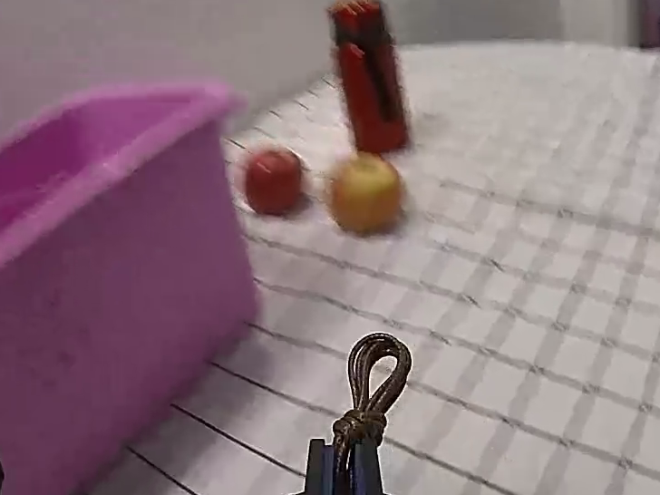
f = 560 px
Jaw opening for the yellow apple at pixel x=363, y=186? -> 67 mm
Work out which of the red bottle and the purple bin is closer to the camera. -> the purple bin
